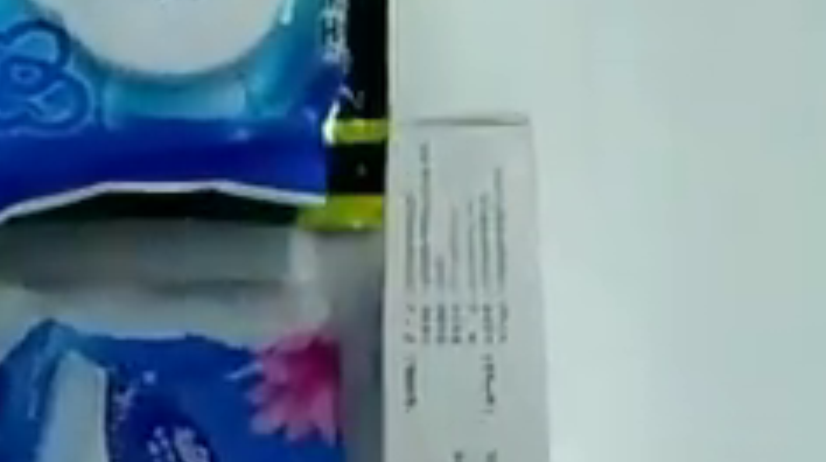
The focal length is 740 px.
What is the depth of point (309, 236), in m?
0.191
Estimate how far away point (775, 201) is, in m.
0.216
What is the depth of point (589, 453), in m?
0.191
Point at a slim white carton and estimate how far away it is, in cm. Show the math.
Location: (467, 432)
Opposite edges: (387, 449), (548, 448)
Apparent size = √((548 − 387)² + (449 − 448)²) = 161 px
True size ≈ 2.6 cm
Depth = focal length × true size ÷ apparent size = 740 × 2.6 ÷ 161 = 12.0 cm
